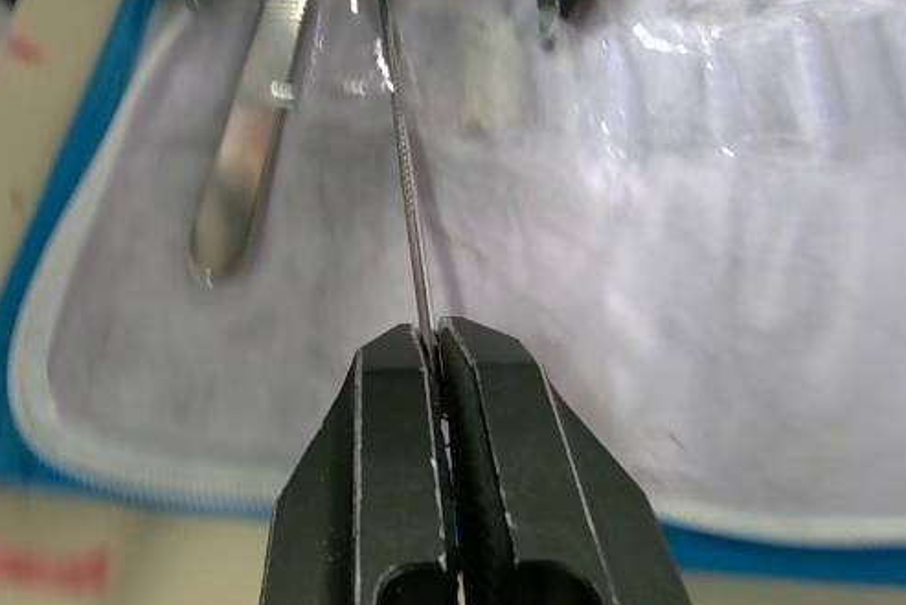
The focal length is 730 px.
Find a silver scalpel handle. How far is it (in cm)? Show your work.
Location: (236, 186)
Opposite edges: (228, 113), (278, 129)
Size in the image = √((278 - 228)² + (129 - 113)²) = 52 px
Real size ≈ 1.0 cm
Distance = focal length · real size / size in the image = 730 · 1.0 / 52 = 14.0 cm
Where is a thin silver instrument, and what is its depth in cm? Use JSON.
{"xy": [390, 39], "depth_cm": 15.2}
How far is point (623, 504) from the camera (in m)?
0.064
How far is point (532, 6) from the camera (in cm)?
15.8
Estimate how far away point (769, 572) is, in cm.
11.1
